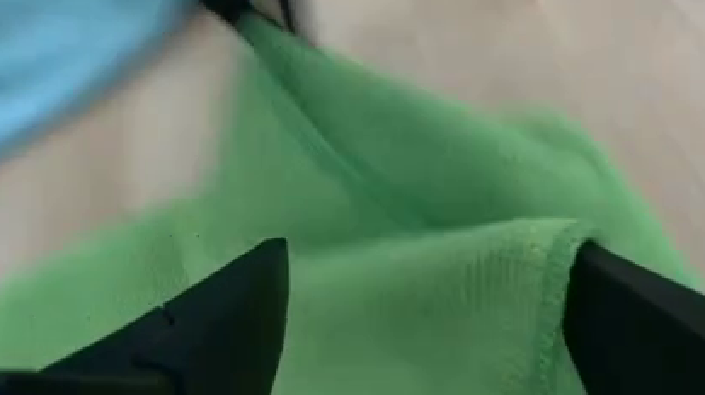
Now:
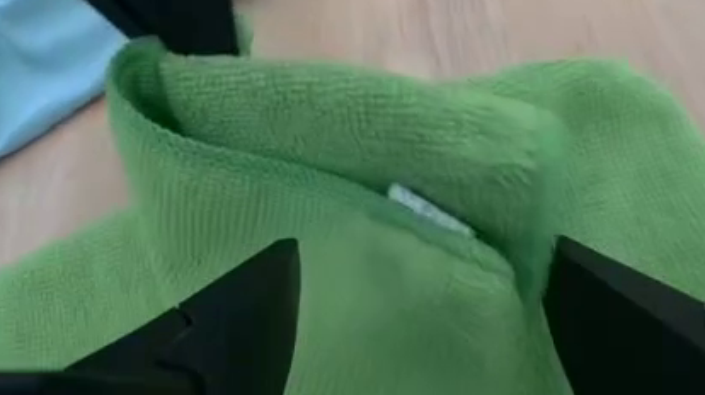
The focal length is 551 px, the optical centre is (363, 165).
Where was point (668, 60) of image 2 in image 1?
[574, 100]
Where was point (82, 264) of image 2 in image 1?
[67, 285]
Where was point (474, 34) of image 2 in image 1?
[416, 72]
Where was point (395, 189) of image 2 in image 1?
moved
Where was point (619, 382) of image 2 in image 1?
on the gripper
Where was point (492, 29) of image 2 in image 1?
[431, 68]
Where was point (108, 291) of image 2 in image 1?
[94, 309]
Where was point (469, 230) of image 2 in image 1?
moved
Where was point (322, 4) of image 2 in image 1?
hidden
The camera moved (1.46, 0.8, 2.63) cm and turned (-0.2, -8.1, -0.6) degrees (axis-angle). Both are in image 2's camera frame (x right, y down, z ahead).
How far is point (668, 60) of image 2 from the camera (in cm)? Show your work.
Same point in image 1: (574, 100)
Lens distortion: small
Without the rotation = (574, 100) rotated by (0.2, 8.1, 0.6) degrees = (670, 96)
Shift in y = 96 - 60 = 36 px
Pixels from centre = 96 - 165 = -69 px
Depth = (focal length * move down - pixels from centre * move ahead) / shift = (551 * 0.8 - (-69) * 2.63) / 36 = (440.8 - (-181.47)) / 36 = 622.27 / 36 = 17.3 cm
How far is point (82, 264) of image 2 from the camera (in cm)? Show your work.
Same point in image 1: (67, 285)
Lens distortion: small
Without the rotation = (67, 285) rotated by (0.2, 8.1, 0.6) degrees = (160, 273)
Shift in x = 160 - 82 = 78 px
Pixels from centre = 160 - 363 = -203 px
Depth = (focal length * move right - pixels from centre * move ahead) / shift = (551 * 1.46 - (-203) * 2.63) / 78 = (804.46 - (-533.89)) / 78 = 1338.35 / 78 = 17.2 cm
